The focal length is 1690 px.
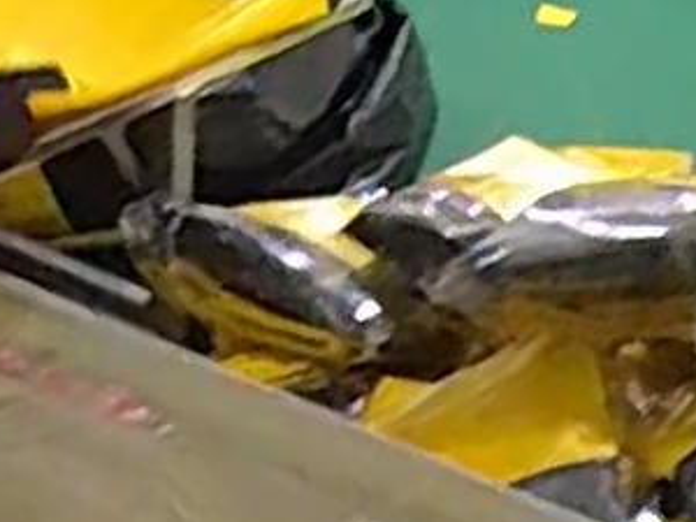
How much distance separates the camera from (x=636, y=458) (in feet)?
4.029

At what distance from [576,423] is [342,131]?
947 millimetres

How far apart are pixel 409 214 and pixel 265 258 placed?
0.475 ft

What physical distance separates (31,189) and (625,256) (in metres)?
0.856

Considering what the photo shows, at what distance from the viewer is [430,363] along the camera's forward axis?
62.61 inches

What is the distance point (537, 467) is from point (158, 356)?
34.2 cm

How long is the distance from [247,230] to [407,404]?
0.279 meters

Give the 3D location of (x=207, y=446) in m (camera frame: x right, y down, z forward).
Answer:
(-0.078, 0.105, 0.978)

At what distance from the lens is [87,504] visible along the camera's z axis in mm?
919

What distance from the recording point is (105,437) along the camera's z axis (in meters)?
0.974

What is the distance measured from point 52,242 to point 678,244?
2.989 feet

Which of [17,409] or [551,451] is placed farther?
[551,451]

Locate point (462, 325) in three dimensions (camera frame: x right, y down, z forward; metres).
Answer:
(0.108, 0.061, 1.588)

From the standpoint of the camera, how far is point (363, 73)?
2.196 metres

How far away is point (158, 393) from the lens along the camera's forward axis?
3.298 feet

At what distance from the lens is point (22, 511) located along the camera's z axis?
917mm

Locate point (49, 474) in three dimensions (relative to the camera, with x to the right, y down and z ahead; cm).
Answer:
(-15.9, 11.5, 94.7)

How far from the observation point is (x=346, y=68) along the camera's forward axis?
7.149ft

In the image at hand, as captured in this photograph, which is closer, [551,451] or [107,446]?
[107,446]

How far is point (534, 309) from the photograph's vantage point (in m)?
1.328
